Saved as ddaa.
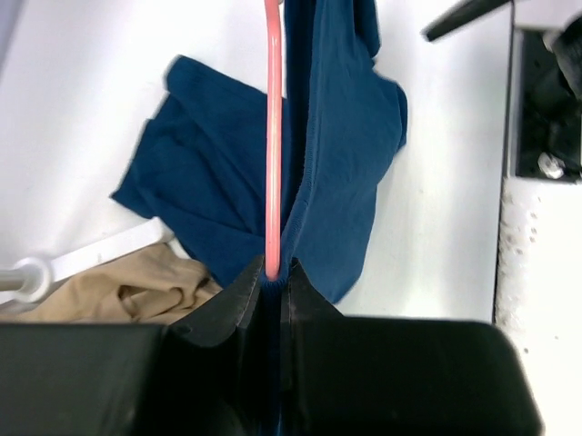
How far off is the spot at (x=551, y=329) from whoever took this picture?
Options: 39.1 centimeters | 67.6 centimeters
39.1 centimeters
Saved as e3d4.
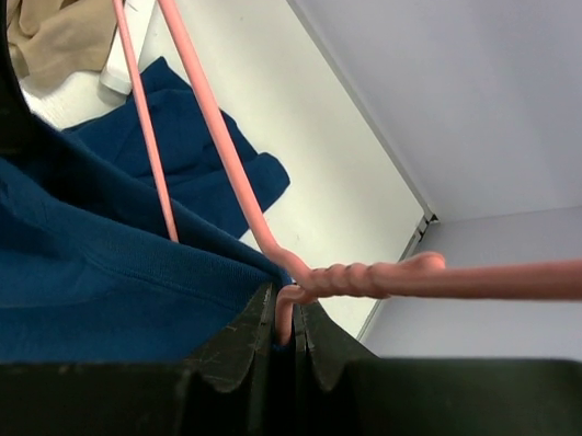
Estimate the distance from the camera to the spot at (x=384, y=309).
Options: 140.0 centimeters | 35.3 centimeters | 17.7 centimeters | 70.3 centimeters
70.3 centimeters
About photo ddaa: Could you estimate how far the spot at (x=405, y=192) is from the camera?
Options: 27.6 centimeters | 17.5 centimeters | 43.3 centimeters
43.3 centimeters
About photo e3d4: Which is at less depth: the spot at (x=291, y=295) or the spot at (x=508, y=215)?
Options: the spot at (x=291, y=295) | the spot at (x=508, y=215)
the spot at (x=291, y=295)
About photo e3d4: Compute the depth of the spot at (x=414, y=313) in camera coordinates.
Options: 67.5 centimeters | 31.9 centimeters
67.5 centimeters
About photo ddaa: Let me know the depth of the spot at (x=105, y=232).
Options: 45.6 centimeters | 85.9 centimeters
45.6 centimeters
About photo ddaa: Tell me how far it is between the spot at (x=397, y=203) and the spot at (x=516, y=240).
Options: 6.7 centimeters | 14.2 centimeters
14.2 centimeters
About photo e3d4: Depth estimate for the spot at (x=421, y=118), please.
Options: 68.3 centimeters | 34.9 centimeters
68.3 centimeters
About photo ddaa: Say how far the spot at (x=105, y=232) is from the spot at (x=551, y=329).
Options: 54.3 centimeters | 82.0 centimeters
54.3 centimeters
